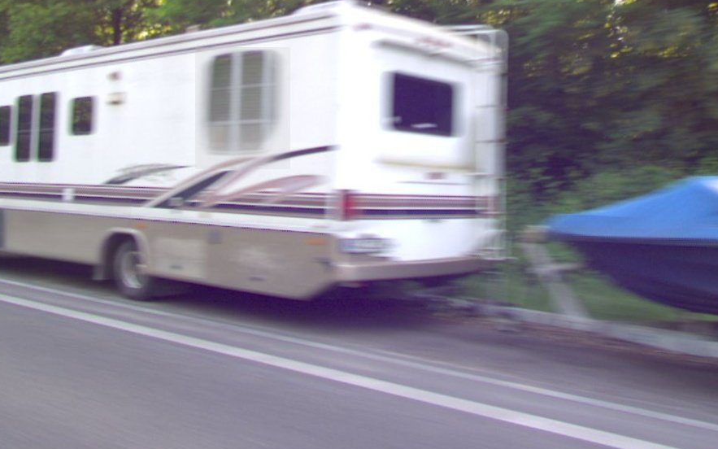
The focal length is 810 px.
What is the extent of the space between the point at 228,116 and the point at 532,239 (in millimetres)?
3481

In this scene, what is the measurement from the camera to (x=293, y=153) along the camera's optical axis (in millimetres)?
7866

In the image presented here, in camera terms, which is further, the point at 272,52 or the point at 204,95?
the point at 204,95

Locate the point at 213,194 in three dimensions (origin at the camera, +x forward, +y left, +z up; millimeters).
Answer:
(8724, 1557, 313)

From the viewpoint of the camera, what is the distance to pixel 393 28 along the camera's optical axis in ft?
25.5

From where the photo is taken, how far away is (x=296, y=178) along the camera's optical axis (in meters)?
7.84

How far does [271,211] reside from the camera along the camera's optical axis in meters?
8.11

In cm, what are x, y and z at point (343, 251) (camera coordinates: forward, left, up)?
(750, 14, -24)

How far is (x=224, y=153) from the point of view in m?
8.58

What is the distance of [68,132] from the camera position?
1080cm

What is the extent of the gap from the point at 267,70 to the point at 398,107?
1.38 metres

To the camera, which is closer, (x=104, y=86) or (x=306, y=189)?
(x=306, y=189)

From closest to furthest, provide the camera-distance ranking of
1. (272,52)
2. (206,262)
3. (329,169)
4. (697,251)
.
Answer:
(697,251) → (329,169) → (272,52) → (206,262)

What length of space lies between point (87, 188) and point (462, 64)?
503 cm

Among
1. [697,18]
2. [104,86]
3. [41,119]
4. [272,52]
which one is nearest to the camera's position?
[272,52]

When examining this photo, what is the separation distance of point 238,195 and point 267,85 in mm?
1151

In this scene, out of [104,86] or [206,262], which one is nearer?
[206,262]

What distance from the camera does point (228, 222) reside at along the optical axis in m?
8.55

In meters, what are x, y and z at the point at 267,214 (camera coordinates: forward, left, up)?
(8.12, 0.91, 0.11)

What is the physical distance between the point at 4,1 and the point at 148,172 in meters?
20.9

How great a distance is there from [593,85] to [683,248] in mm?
9757

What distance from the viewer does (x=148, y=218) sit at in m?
9.55

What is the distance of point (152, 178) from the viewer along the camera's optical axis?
952 cm
